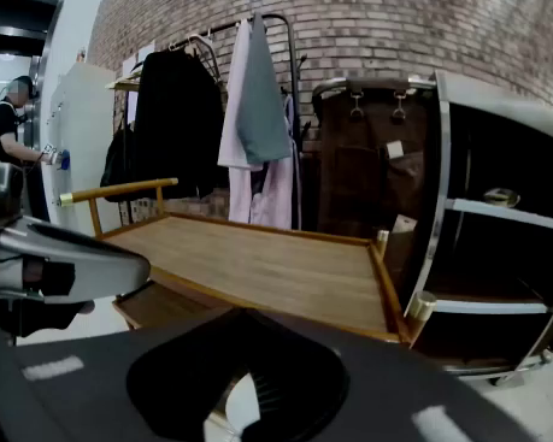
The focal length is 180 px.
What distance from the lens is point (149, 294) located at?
0.484 m

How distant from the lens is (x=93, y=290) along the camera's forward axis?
71 millimetres

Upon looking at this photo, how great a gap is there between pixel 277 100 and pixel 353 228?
1.287 feet

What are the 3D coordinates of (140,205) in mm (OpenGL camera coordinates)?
(-1141, 131, -1273)

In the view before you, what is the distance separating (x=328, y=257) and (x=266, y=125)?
13.68 inches

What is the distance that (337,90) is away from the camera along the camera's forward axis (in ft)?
1.366

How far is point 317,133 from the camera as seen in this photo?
828 mm

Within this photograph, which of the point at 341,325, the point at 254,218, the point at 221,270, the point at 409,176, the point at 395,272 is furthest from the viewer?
the point at 254,218

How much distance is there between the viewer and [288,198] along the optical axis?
557 mm

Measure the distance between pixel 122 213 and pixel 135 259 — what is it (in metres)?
1.912

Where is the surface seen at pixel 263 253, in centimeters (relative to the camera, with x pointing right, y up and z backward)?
(-2.6, -6.6, -36.4)

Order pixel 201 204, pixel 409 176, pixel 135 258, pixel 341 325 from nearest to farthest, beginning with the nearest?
pixel 135 258 → pixel 341 325 → pixel 409 176 → pixel 201 204

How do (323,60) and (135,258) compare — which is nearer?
(135,258)

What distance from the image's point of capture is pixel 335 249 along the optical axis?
39.5cm

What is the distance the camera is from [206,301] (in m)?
0.208

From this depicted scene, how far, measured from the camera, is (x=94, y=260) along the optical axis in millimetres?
72

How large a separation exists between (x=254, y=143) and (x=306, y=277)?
34.2 cm

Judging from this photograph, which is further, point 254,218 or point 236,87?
point 254,218

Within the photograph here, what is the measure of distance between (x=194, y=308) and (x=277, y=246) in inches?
12.76

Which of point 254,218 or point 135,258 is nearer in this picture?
point 135,258

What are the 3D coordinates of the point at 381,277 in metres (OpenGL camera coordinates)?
(0.168, -0.089, -0.272)

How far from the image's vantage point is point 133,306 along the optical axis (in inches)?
16.35

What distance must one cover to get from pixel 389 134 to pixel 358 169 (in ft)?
0.409
